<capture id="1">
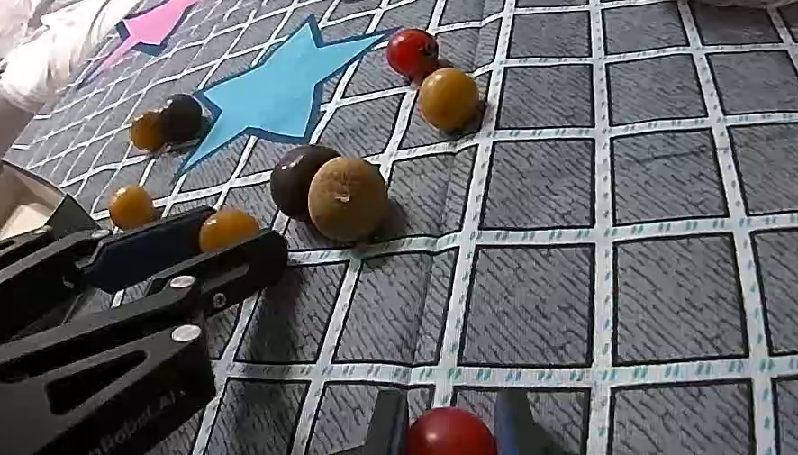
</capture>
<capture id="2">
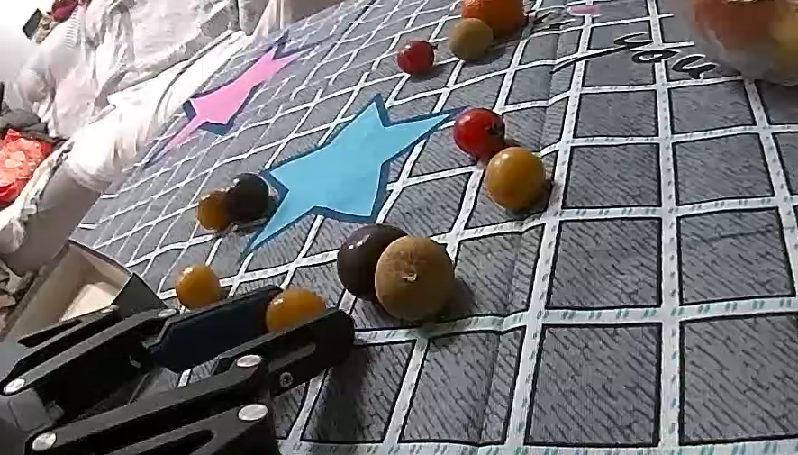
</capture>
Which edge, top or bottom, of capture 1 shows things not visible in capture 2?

Bottom.

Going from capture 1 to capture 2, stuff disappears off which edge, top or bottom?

Bottom.

